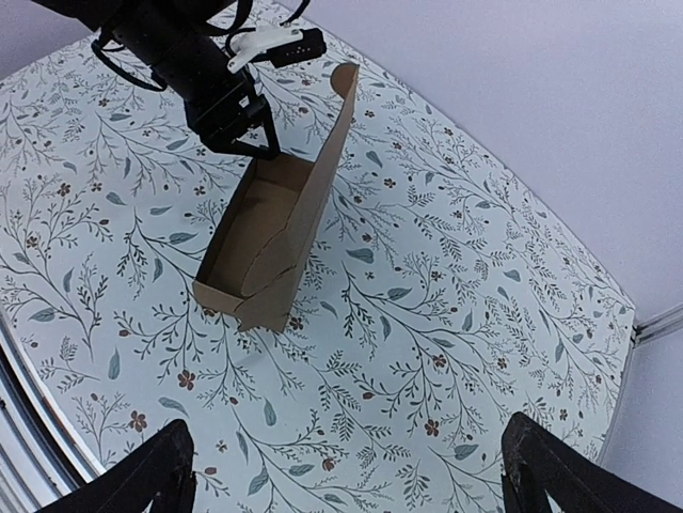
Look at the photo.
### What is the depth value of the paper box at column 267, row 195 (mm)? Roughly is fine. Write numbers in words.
Four hundred twenty-two millimetres

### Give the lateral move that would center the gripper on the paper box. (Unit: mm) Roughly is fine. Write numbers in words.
Left by eighty-nine millimetres

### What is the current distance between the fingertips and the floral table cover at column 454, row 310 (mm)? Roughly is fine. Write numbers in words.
Three hundred fifty-four millimetres

